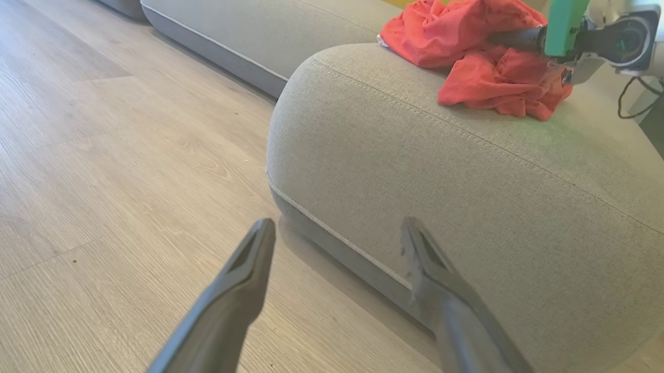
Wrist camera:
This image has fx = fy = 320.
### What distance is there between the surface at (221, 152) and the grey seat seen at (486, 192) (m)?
Approximately 0.661 metres

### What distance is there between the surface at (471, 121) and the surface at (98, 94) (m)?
Approximately 0.996 metres

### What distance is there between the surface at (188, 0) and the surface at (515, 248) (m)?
Approximately 1.361 metres

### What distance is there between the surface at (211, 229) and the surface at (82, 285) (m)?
Approximately 0.207 metres

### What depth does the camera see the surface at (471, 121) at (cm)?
Approximately 37.4 centimetres

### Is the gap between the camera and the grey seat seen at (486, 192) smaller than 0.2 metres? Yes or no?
No

